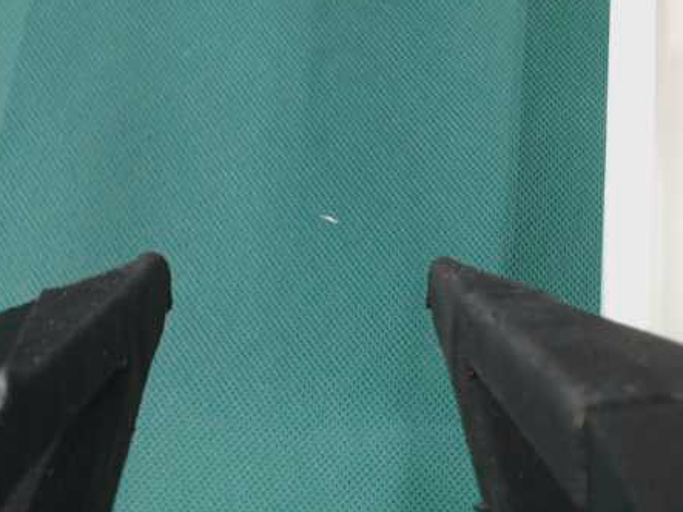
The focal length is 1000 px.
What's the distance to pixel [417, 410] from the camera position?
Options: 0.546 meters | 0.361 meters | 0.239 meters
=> 0.239 meters
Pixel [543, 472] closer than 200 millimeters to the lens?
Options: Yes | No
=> Yes
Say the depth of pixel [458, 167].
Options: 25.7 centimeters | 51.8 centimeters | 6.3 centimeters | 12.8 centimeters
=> 25.7 centimeters
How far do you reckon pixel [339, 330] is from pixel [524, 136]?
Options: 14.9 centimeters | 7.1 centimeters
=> 7.1 centimeters
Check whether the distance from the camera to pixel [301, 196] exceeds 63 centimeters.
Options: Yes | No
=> No
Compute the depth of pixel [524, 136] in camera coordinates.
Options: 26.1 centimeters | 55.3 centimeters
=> 26.1 centimeters
